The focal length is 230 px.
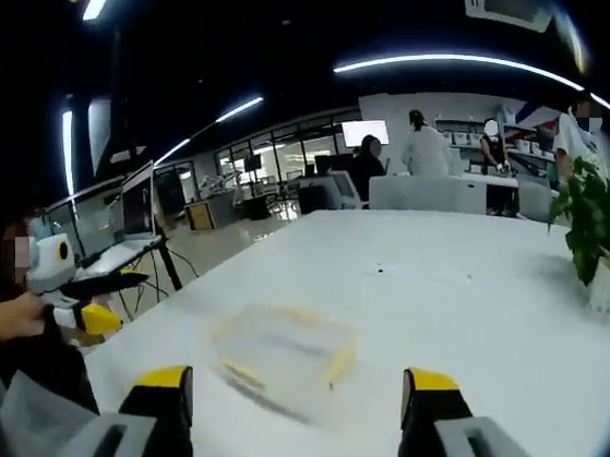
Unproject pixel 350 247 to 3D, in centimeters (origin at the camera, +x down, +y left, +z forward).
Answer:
(5.4, -13.7, 67.9)

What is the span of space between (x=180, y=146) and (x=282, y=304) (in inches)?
240.36

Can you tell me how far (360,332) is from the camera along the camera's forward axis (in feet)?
1.071

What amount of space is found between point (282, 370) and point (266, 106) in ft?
19.638

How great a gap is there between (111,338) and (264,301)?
410mm

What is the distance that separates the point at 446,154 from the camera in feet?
6.413

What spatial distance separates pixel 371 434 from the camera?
0.524 feet

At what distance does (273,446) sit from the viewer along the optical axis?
0.523 feet

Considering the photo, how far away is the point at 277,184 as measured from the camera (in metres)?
5.520

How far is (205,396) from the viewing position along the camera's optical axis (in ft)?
0.757

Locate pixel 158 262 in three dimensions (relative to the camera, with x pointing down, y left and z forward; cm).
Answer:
(49.5, 244.0, 325.6)

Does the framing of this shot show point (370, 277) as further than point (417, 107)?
No

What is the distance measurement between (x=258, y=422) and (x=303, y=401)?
0.063 m

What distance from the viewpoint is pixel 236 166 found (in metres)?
5.541

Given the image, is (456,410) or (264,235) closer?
(456,410)

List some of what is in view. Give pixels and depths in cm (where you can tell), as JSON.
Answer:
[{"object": "monitor", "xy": [365, 133]}, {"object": "container", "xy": [284, 349], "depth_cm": 31.5}]

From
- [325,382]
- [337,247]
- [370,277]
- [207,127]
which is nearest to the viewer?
[325,382]

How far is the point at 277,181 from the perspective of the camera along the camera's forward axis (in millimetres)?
5660
